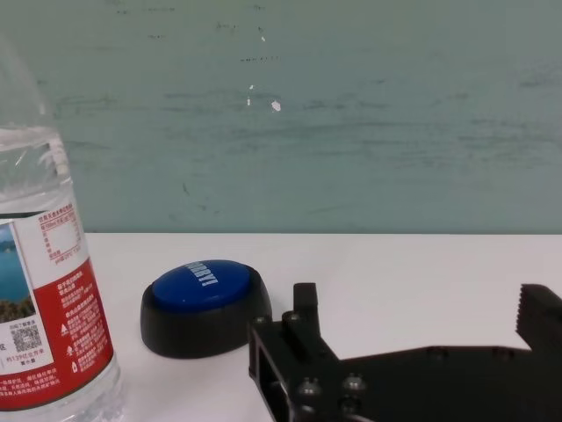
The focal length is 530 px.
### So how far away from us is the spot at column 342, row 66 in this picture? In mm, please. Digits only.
455

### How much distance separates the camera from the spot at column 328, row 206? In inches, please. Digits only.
20

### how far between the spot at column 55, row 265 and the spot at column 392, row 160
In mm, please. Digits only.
317

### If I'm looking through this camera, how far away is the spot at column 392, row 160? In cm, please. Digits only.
47

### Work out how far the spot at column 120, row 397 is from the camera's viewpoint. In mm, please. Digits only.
279

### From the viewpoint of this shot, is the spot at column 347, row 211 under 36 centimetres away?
no

